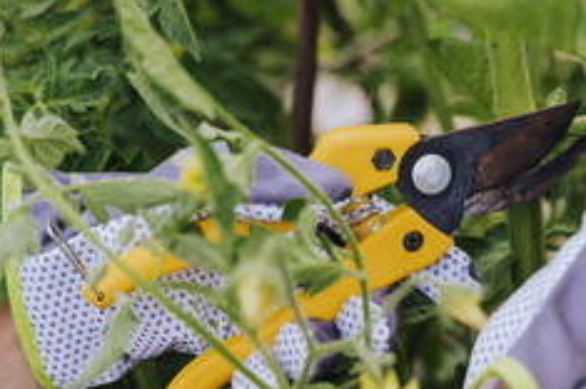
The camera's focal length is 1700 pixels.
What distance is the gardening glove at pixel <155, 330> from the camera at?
Around 69.8 cm.
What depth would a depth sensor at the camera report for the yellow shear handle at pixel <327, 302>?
Around 69.4 cm.
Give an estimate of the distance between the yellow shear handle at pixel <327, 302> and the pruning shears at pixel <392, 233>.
Around 3.9 cm.
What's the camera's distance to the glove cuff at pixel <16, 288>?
Around 68.6 cm.
